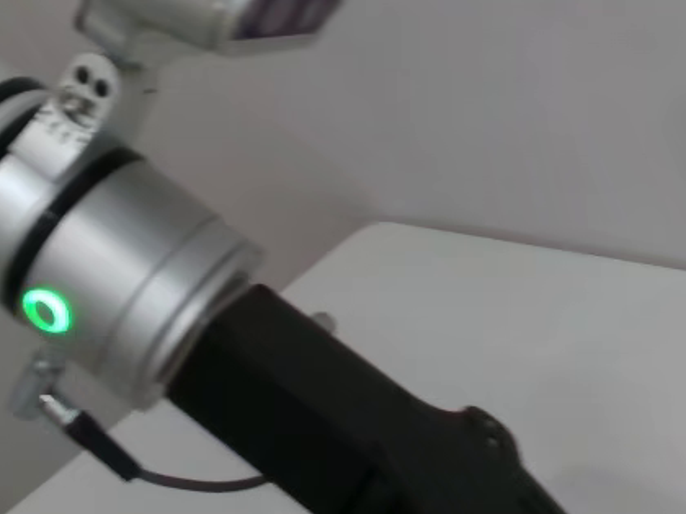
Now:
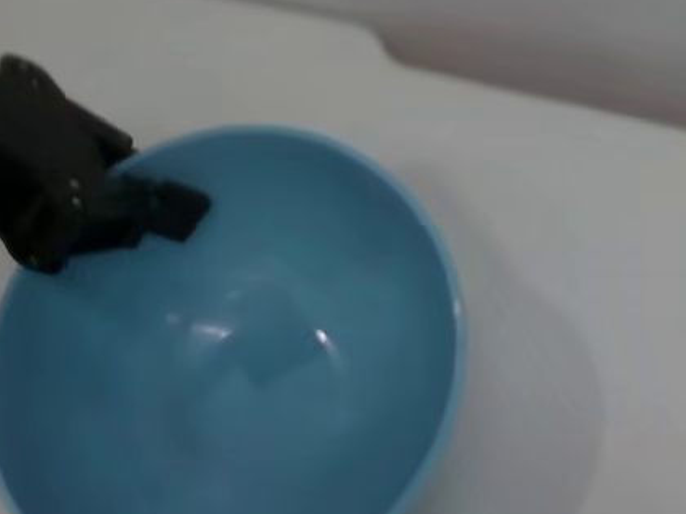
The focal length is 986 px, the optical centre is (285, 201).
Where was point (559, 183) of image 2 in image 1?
out of view
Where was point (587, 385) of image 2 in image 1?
out of view
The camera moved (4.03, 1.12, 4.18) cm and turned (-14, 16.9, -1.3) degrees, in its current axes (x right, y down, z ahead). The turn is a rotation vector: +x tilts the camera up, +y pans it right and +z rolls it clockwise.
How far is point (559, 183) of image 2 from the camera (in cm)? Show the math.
Match in image 1: out of view, so can't triangulate
Estimated depth ~ 47.6 cm
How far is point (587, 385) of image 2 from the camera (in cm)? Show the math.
Match in image 1: out of view, so can't triangulate
Estimated depth ~ 39.9 cm
